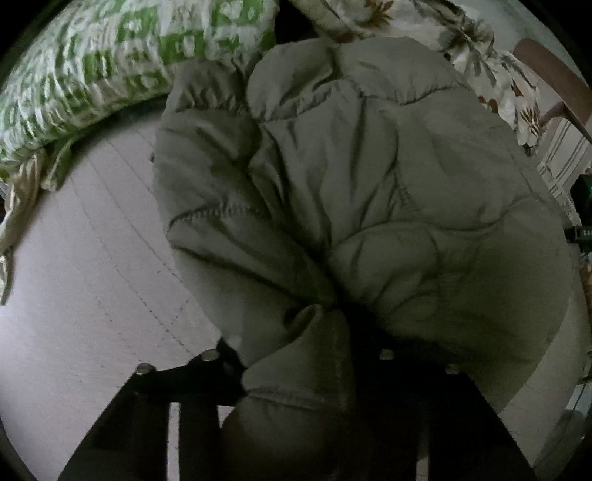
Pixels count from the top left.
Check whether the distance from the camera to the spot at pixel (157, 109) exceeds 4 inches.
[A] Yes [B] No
A

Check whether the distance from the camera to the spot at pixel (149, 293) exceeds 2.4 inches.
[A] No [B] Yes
B

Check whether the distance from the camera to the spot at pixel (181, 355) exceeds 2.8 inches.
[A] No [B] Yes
B

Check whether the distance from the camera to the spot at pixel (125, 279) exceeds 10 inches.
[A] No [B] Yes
A

